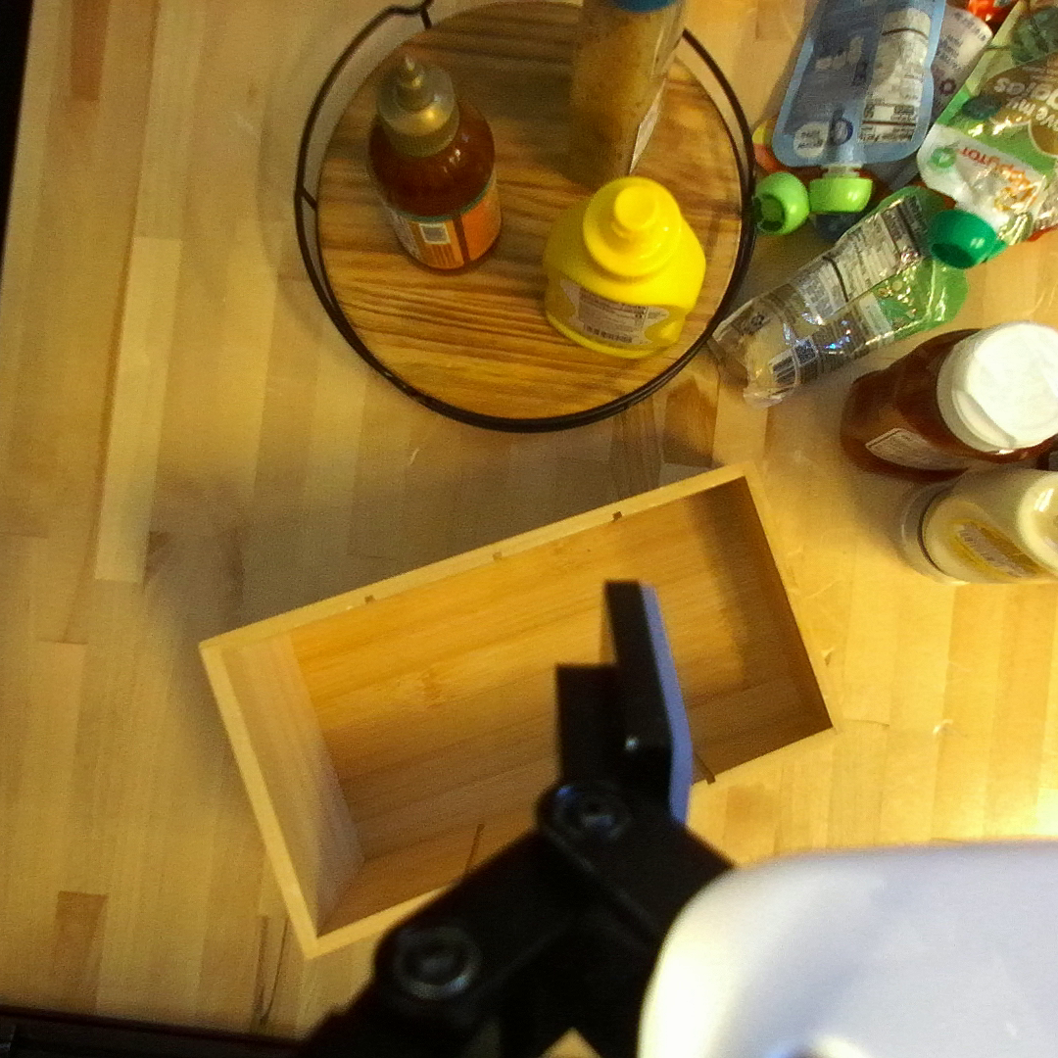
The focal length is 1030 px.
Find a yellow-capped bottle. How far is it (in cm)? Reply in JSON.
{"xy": [624, 259], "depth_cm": 41.3}
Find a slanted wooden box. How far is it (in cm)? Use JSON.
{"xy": [389, 685], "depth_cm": 56.2}
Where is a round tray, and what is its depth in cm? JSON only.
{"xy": [454, 336], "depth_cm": 55.2}
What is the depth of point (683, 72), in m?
0.55
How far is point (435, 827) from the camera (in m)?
0.56
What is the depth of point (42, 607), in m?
0.58
